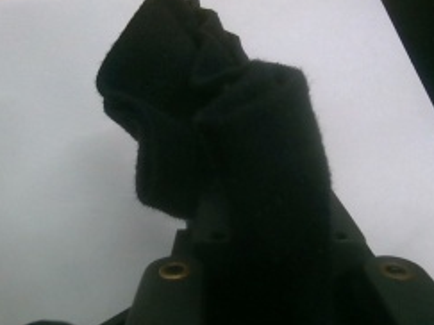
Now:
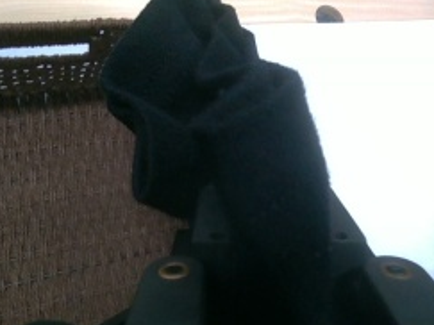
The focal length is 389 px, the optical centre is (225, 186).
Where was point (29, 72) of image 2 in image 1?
out of view
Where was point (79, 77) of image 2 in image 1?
out of view
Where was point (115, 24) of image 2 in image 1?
out of view
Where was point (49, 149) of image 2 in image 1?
out of view
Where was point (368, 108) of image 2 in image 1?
hidden
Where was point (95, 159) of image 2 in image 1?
out of view
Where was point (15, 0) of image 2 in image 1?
out of view
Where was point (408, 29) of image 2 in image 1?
out of view
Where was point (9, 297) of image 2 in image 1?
out of view
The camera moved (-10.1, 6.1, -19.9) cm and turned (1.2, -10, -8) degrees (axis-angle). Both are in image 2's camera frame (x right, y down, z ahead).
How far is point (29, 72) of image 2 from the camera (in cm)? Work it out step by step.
In image 1: out of view, so can't triangulate
Depth ≈ 36.1 cm
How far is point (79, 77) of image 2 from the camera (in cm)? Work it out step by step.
In image 1: out of view, so can't triangulate
Depth ≈ 39.1 cm
